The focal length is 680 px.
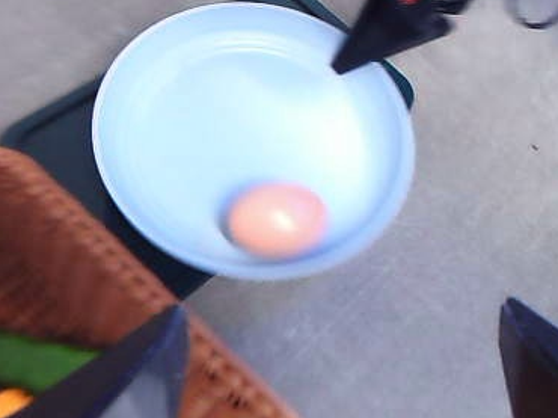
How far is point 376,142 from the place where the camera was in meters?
0.49

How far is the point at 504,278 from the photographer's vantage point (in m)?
0.47

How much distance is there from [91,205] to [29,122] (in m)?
0.08

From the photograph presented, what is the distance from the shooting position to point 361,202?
1.535 feet

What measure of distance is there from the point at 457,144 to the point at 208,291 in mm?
223

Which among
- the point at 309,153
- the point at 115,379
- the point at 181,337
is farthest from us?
the point at 309,153

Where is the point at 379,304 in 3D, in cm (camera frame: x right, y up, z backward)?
(6.6, -6.3, -45.5)

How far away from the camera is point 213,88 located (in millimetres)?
503

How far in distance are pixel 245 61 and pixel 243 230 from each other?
15.1cm

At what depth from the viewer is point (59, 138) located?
0.48 m

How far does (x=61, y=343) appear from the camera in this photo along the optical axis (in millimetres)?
413

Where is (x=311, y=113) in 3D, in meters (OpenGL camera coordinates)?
(0.024, 0.070, -0.501)

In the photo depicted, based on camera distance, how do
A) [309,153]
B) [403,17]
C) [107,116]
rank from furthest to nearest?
[309,153] > [107,116] > [403,17]

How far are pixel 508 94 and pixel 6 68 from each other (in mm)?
387

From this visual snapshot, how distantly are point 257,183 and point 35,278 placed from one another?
0.14 meters

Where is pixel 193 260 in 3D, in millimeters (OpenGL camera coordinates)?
(-49, -29, -410)

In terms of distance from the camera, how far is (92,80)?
50.8 centimetres

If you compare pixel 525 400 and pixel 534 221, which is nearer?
pixel 525 400

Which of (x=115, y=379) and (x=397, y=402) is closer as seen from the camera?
(x=115, y=379)

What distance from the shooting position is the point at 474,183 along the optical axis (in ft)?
1.67

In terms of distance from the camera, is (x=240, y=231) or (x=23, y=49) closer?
(x=240, y=231)

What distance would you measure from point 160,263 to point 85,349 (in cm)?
8.0

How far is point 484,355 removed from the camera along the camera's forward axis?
1.468 ft
